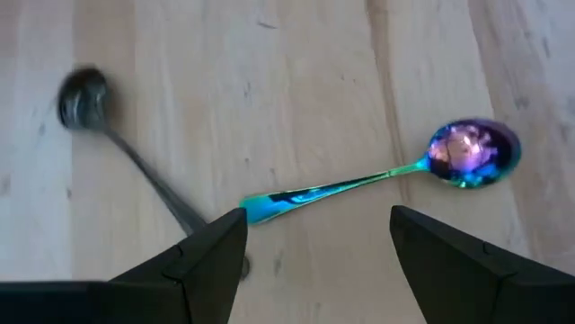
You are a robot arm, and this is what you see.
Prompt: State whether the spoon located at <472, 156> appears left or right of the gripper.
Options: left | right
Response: right

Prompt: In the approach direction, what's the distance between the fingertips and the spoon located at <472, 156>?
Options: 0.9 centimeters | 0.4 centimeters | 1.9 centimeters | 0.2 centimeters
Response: 1.9 centimeters

